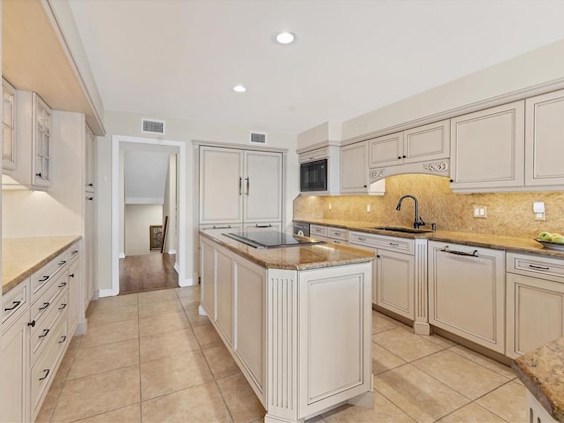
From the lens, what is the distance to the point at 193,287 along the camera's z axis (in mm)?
4278

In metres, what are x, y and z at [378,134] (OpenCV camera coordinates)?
(1.24, -0.98, 3.74)

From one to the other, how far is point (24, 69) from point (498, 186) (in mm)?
3711

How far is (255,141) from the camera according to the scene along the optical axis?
4872 mm

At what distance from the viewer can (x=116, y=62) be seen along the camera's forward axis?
2.55m

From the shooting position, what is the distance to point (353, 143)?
420cm

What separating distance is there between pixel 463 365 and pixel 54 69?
368 cm

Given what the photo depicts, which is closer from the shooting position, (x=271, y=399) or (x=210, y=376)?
(x=271, y=399)

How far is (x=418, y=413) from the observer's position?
1775 mm

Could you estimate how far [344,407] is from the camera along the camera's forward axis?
1.82 m

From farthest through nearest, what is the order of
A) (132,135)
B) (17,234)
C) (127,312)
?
1. (132,135)
2. (127,312)
3. (17,234)

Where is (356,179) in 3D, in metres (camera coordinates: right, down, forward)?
(1.06, -0.46, 4.13)

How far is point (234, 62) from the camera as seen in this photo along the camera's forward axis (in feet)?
8.40

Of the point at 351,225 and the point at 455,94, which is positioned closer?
the point at 455,94

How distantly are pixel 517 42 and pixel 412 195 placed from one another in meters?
1.82

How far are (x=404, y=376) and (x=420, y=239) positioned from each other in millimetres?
1250

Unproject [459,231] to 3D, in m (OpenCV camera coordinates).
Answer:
(1.88, 0.22, 3.12)

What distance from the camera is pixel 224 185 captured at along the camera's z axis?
4.63 metres

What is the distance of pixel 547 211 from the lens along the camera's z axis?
98.2 inches

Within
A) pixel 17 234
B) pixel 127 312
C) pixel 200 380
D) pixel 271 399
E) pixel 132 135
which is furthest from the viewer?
pixel 132 135

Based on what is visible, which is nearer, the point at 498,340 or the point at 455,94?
the point at 498,340

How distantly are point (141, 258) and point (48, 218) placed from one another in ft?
12.4

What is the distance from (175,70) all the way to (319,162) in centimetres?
256
